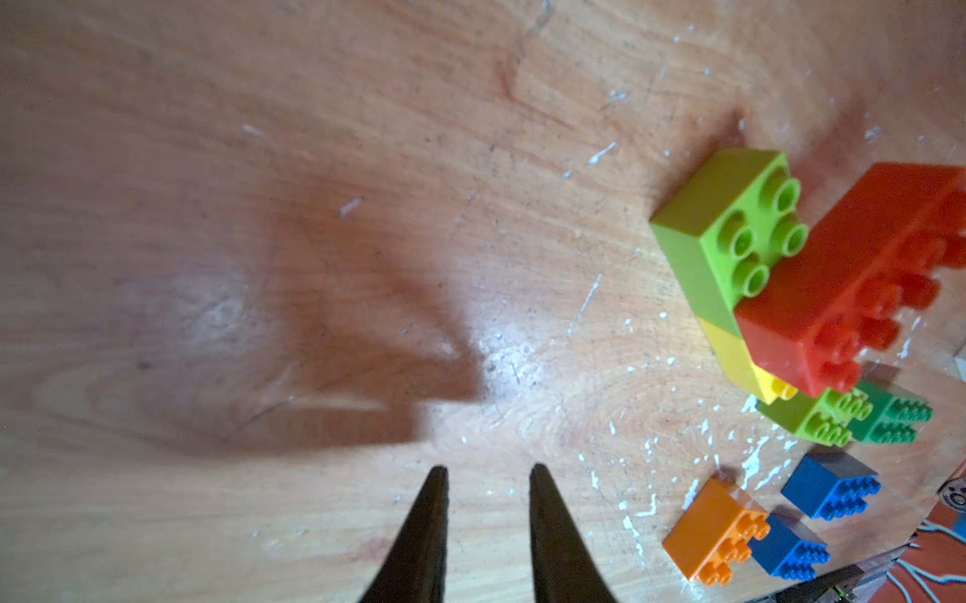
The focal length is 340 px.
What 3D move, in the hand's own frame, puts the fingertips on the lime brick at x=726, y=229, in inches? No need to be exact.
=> 3 inches to the right, 2 inches up and 1 inch forward to get there.
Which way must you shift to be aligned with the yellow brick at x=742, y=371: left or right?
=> Right, I think.
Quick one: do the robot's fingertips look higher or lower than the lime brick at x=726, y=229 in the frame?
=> The robot's fingertips are lower in the frame.
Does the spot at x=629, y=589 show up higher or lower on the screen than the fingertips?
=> The spot at x=629, y=589 is lower in the photo.
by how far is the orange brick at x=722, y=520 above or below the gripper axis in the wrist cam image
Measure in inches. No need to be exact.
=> Estimate: 4 inches down.
